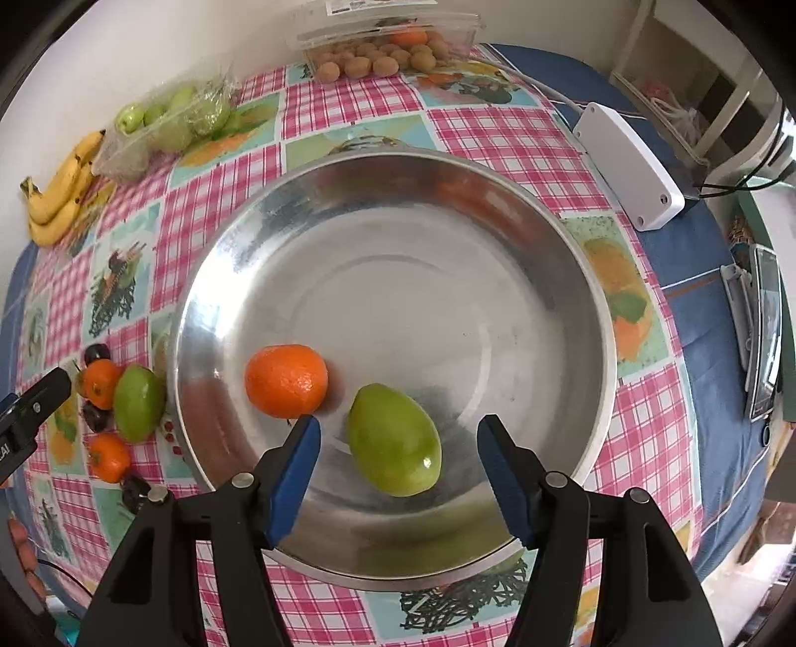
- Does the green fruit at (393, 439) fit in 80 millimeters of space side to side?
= yep
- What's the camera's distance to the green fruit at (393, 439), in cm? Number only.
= 12.0
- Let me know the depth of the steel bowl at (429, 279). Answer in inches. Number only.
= 6.8
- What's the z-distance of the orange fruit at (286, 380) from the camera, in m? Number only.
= 0.125
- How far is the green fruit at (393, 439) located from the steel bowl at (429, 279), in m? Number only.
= 0.094
